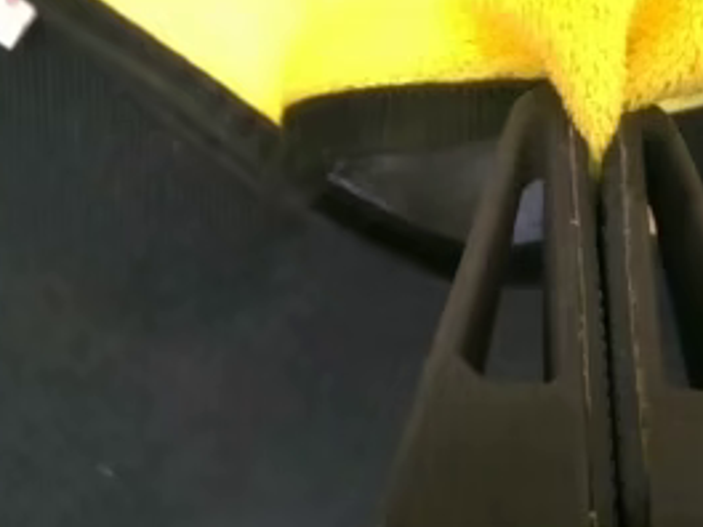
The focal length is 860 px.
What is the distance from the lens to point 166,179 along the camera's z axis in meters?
0.21

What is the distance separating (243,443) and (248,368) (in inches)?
0.77

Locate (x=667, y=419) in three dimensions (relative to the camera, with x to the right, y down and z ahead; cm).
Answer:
(3.1, 1.5, 8.2)

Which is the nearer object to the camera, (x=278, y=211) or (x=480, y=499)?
(x=480, y=499)

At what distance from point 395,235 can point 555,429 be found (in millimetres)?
129

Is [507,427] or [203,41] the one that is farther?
[203,41]

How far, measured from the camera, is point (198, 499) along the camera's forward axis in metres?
0.23

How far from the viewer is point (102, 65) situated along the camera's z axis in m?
0.20

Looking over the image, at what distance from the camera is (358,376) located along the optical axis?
219 mm

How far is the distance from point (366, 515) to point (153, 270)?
8.2 centimetres

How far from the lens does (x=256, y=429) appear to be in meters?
0.22

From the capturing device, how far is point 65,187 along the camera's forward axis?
0.21m

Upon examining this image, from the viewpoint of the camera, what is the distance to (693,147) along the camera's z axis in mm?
204

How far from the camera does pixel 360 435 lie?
0.22 metres

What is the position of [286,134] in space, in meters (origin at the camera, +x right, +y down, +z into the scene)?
(-0.014, -0.030, 0.203)

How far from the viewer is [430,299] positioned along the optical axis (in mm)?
214

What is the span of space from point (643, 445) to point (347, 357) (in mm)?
140

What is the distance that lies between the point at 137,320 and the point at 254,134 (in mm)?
53

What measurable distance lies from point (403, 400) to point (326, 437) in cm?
2.1

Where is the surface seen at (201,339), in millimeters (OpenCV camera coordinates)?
(-35, 18, 218)
